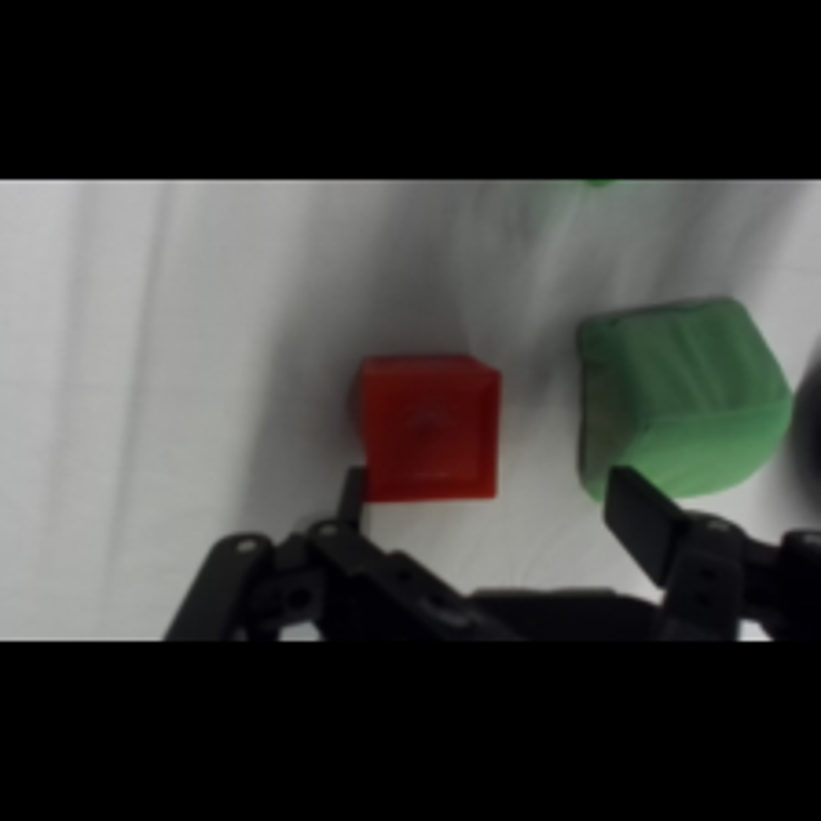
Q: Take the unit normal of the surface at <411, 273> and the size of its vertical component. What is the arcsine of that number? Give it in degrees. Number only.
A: 90
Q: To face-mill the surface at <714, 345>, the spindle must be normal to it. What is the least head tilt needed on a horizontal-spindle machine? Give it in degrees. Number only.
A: 48
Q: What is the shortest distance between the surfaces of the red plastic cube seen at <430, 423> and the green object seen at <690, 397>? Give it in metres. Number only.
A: 0.057
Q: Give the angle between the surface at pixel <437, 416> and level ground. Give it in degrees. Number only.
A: 4
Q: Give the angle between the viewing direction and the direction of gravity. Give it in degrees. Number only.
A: 14
